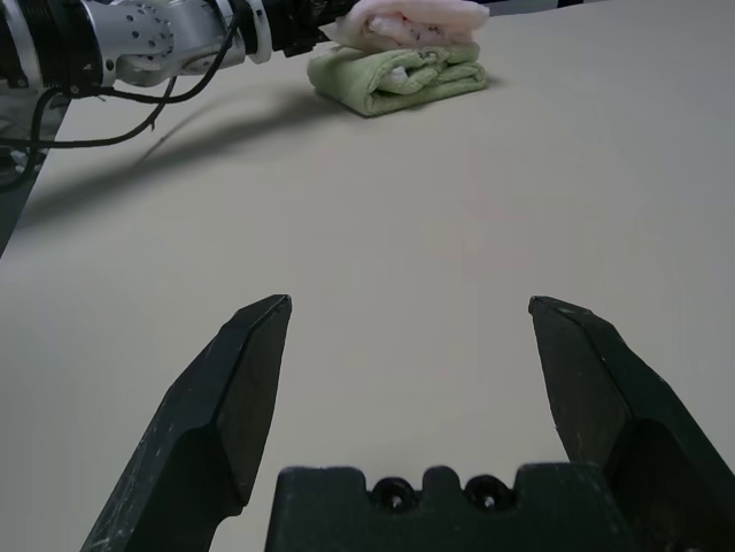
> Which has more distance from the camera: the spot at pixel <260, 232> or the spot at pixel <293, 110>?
spot at pixel <293, 110>
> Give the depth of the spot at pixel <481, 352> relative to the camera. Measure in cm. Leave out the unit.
22.3
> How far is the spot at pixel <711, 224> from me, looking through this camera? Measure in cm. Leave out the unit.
30.0
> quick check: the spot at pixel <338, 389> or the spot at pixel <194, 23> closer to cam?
spot at pixel <338, 389>
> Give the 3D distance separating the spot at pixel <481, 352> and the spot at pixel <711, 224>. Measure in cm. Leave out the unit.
20.4
